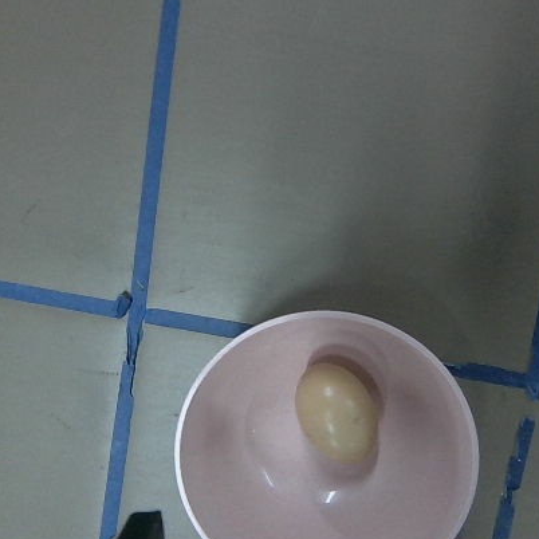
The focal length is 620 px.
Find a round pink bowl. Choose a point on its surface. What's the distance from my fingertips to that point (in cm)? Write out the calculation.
Where the fingertips would meet: pixel (349, 525), depth ≈ 16.0 cm
Round pink bowl: pixel (317, 528), depth ≈ 36.1 cm
Ahead = object depth − fingertip depth = 36.1 − 16.0 = 20.1 cm
Right of the fingertips ≈ -0.4 cm
Down from the fingertips ≈ 7.5 cm
Total distance = √(ahead² + right² + down²) = √(20.1² + (-0.4)² + 7.5²) = 21.5 cm
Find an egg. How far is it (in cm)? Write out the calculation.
Position in the image: (338, 408)
Edge pixels: (307, 367), (366, 457)
Apparent size = √((366 − 307)² + (457 − 367)²) = 108 px
True size ≈ 5.9 cm
Distance = focal length × true size ÷ apparent size = 620 × 5.9 ÷ 108 = 33.9 cm
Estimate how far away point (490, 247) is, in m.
0.354
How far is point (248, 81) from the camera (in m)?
0.349
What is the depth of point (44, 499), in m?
0.384
